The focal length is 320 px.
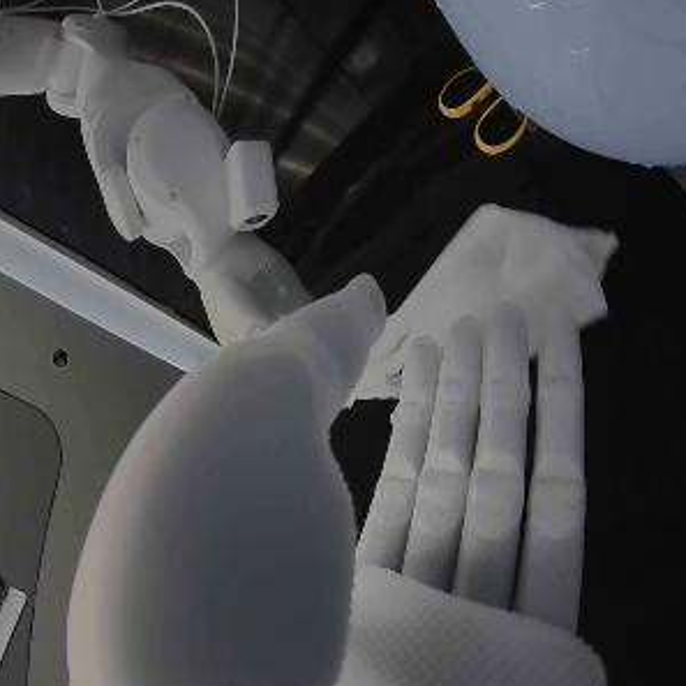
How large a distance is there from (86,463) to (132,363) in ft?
1.439

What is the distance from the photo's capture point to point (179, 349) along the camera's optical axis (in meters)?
1.489

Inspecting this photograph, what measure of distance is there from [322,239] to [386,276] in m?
0.446

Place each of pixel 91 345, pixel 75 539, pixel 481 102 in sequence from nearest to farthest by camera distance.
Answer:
pixel 481 102
pixel 75 539
pixel 91 345

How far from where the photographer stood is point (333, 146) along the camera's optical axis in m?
1.147

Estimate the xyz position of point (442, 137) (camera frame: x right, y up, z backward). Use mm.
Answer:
(311, 534, -921)

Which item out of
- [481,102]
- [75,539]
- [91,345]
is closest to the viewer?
[481,102]

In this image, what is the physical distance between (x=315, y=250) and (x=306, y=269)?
75mm

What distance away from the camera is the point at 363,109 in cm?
106.0

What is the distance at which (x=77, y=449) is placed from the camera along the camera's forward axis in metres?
0.951

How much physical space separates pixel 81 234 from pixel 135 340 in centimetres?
51.1

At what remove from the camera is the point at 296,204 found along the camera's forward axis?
1.267m

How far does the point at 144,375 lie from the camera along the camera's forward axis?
130.1 cm

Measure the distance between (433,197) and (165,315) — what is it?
135.7 cm

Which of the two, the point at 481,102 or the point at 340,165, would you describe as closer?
the point at 481,102

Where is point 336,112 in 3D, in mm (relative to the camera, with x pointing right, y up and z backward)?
(-21, 683, -1067)

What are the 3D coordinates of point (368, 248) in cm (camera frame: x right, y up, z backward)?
(8.8, 26.7, -109.4)

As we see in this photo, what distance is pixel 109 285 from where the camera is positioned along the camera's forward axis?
1331 millimetres

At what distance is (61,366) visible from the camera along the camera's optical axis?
1021mm

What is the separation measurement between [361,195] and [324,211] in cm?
18.1

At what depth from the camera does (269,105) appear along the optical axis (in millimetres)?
1032

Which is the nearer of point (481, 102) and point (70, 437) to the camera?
point (481, 102)
